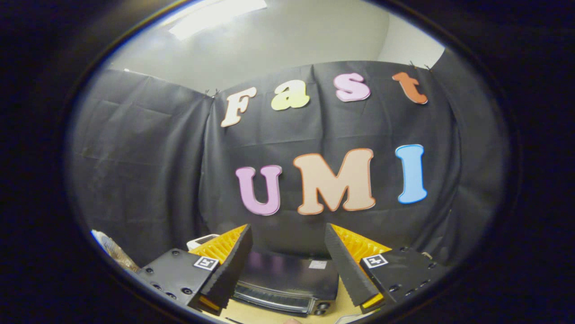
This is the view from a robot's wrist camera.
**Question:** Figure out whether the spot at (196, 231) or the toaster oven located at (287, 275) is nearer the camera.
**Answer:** toaster oven located at (287, 275)

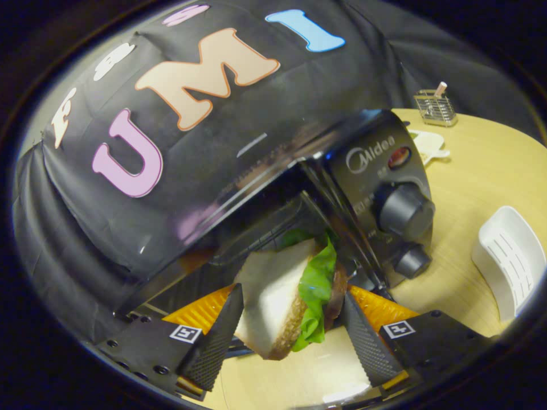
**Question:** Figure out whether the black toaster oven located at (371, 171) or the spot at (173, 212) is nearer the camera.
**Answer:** black toaster oven located at (371, 171)

